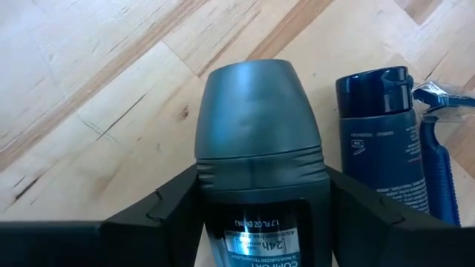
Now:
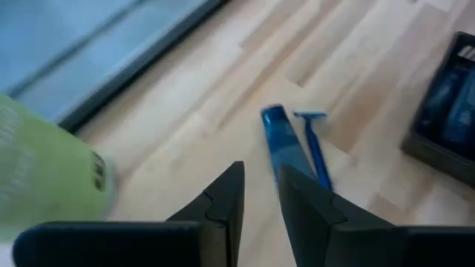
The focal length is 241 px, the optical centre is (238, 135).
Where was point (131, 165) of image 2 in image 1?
out of view
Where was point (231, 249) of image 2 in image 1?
on the gripper
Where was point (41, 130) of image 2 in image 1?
out of view
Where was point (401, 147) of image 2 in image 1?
out of view
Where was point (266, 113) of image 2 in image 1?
[365, 83]
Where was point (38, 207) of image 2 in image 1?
out of view
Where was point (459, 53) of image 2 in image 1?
out of view
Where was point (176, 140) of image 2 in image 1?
[93, 116]
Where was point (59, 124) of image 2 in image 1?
out of view
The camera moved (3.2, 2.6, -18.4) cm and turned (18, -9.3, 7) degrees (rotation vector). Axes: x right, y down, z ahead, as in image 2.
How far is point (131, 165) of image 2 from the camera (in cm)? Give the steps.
Match in image 1: out of view, so can't triangulate
Depth: about 28.1 cm
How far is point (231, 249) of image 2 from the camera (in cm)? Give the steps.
Match in image 1: it moves with the camera, so can't triangulate
Depth: about 6.7 cm
